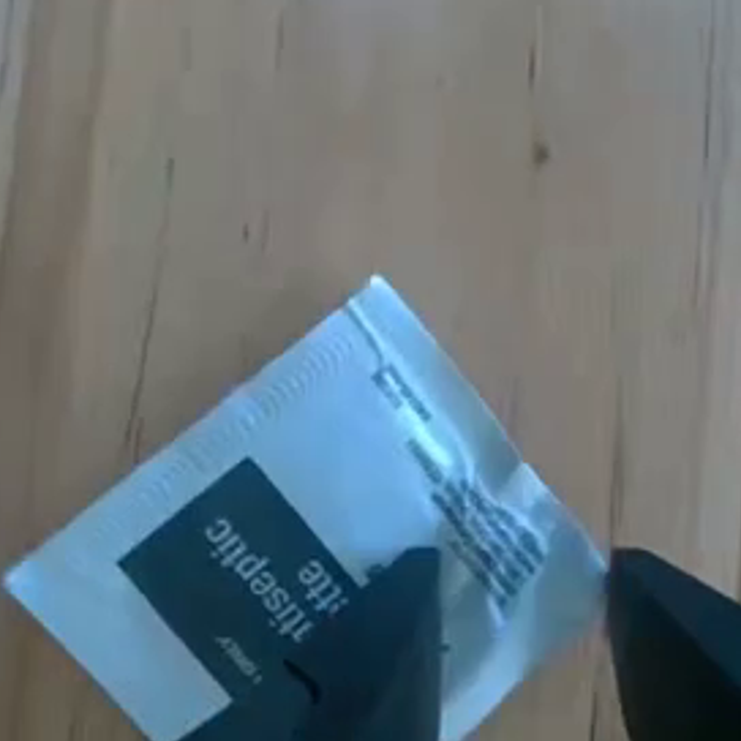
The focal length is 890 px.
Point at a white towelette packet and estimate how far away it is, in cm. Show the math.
Location: (347, 467)
Edges: (143, 730), (506, 437)
Apparent size = sqrt((506 - 143)^2 + (730 - 437)^2) = 466 px
Physical size: about 5.2 cm
Distance = focal length * physical size / apparent size = 890 * 5.2 / 466 = 9.9 cm
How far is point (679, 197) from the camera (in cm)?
10.5
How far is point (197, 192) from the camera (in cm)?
10.0
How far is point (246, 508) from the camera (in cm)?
9.9
